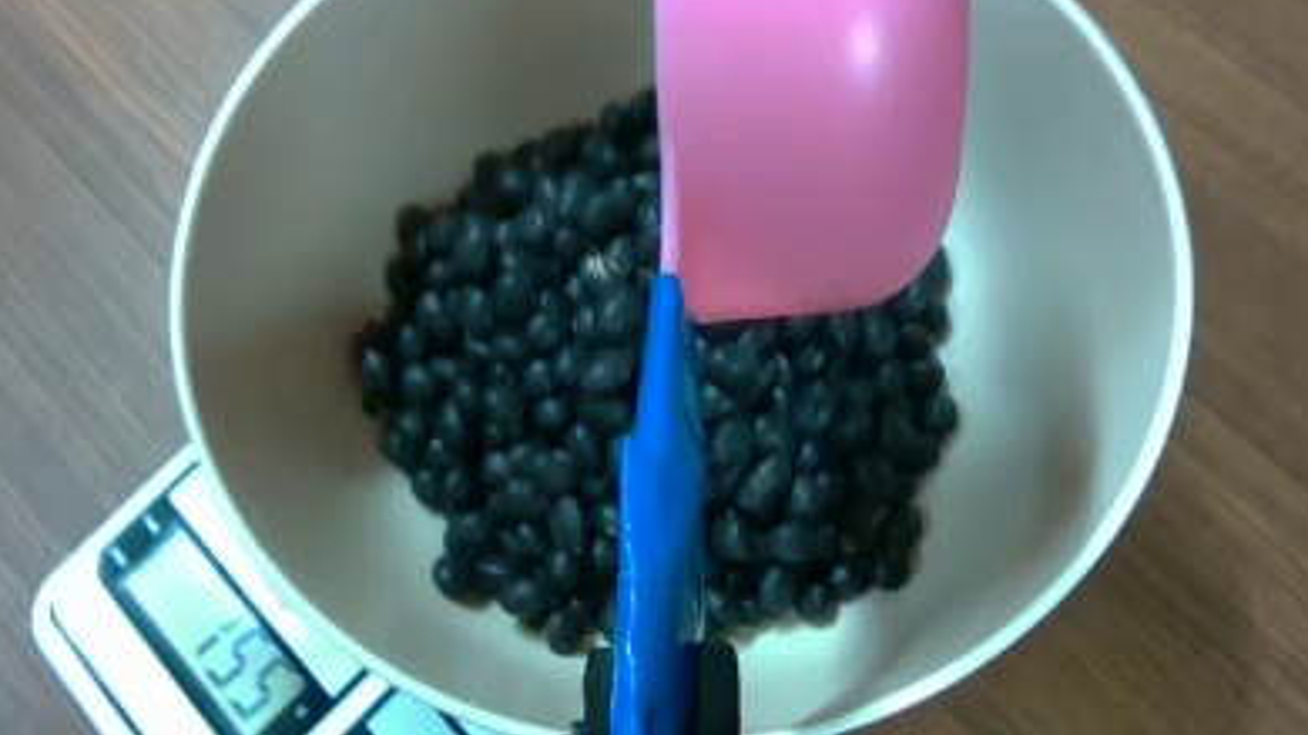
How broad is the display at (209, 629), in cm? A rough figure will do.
2 cm or so.
